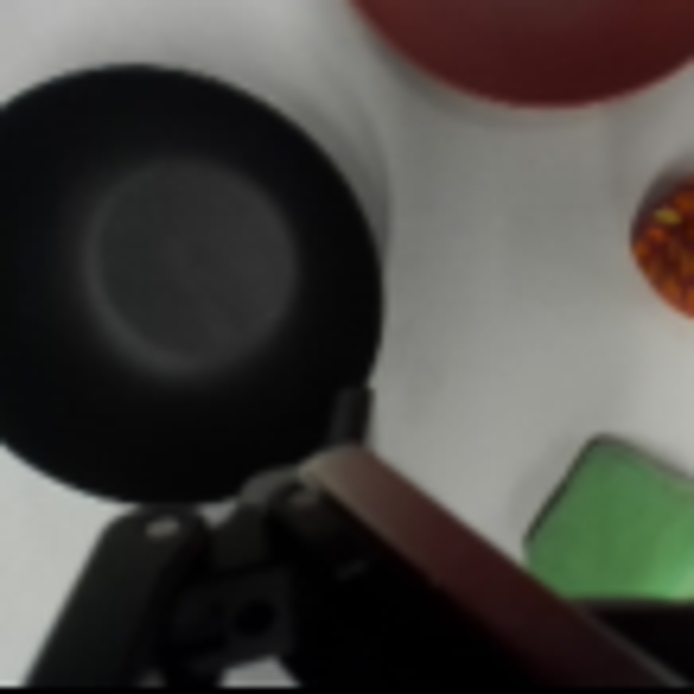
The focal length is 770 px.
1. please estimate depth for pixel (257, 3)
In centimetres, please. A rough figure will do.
Roughly 32 centimeters from the viewpoint.
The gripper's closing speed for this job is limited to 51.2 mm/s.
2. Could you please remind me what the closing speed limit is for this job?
51.2 mm/s
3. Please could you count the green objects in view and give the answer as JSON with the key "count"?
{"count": 1}
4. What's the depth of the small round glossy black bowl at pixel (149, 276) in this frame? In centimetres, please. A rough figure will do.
Its depth is about 36 centimeters.
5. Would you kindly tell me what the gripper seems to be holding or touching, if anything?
Apparently the black bowl's rim
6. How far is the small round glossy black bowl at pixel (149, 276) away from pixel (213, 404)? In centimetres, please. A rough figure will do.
It comes to 7 centimeters.
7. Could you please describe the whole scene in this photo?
A round, dark bowl-like vessel sits on a pale surface, with part of a rounded red object at the top edge. On the right are a partly visible rounded item with a speckled orange-red look and a green item with rounded corners. Dark gripper parts and a reddish-brown strip come in from the bottom.
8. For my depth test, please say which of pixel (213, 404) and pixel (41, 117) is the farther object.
It would be pixel (213, 404).
